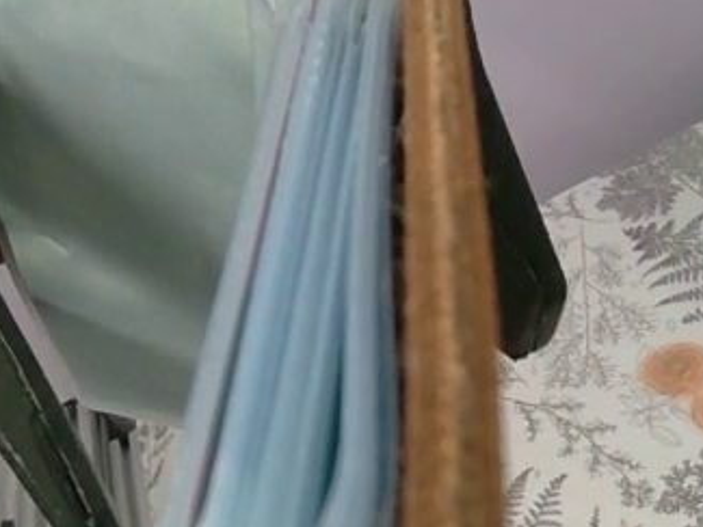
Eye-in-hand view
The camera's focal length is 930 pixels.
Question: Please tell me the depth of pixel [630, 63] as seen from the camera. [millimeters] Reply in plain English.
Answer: It's about 708 mm away.

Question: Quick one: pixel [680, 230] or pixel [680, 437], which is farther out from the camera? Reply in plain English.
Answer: The more distant is pixel [680, 230].

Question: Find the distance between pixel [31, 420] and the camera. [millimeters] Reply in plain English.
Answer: That's 99 mm.

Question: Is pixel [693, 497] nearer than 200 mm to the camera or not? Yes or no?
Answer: no

